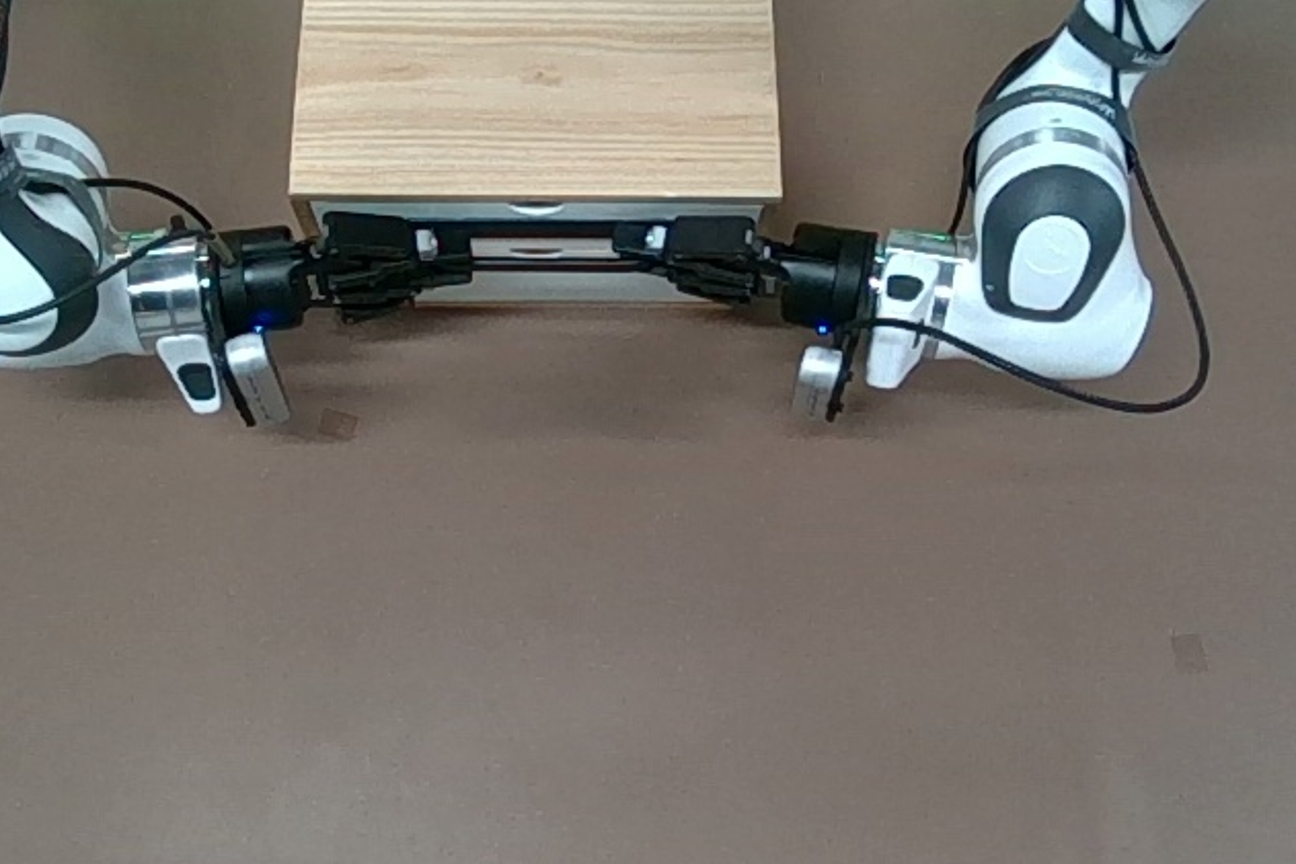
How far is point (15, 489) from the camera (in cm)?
109.6
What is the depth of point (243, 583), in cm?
106.7
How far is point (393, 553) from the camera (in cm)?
107.6
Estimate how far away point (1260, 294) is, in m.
1.14
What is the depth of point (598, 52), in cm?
97.6
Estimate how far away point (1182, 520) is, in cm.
108.4
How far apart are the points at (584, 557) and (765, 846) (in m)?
0.26
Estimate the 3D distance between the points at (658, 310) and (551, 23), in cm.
27.0
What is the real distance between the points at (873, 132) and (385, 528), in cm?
55.8
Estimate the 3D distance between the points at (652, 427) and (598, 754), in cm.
26.6
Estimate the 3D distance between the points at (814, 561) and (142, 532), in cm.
54.1
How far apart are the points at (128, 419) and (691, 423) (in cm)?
46.7
